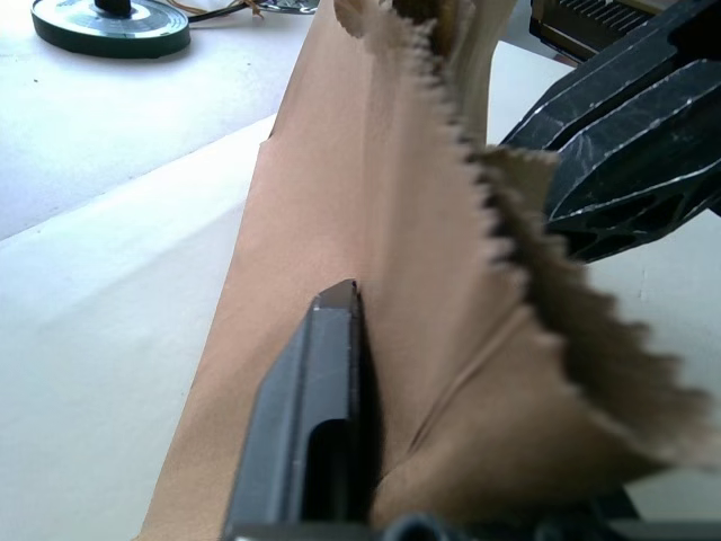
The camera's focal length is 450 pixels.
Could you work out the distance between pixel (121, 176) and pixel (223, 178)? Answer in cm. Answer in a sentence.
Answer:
The actual distance between pixel (121, 176) and pixel (223, 178) is close to 5.3 cm.
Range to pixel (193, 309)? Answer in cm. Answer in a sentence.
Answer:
The camera is separated from pixel (193, 309) by 17.5 cm.
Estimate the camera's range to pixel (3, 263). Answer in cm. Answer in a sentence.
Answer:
The camera is separated from pixel (3, 263) by 17.8 cm.
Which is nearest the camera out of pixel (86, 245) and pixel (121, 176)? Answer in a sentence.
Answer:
Between pixel (86, 245) and pixel (121, 176), the one that comes first in depth is pixel (86, 245).
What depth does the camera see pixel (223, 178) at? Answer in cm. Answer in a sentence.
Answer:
Relative to the camera, pixel (223, 178) sits at a depth of 24.8 cm.
